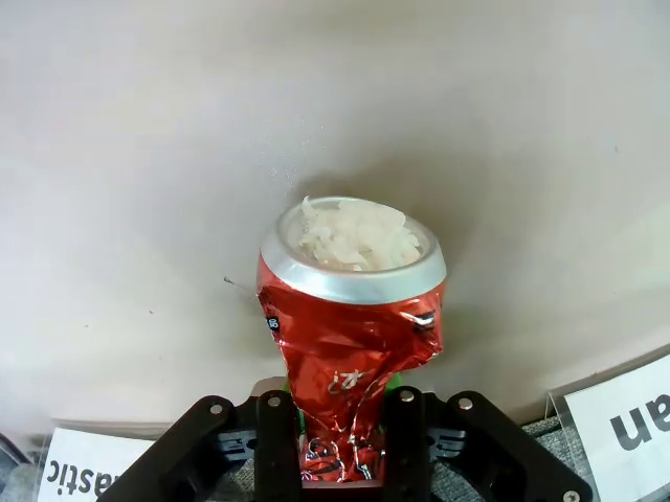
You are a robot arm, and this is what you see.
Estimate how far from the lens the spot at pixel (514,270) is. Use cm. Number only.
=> 13.9
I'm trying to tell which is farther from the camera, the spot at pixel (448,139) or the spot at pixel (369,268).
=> spot at pixel (448,139)
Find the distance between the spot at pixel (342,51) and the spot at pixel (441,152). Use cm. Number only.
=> 4.7
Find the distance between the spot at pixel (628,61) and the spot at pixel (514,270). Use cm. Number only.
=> 10.0
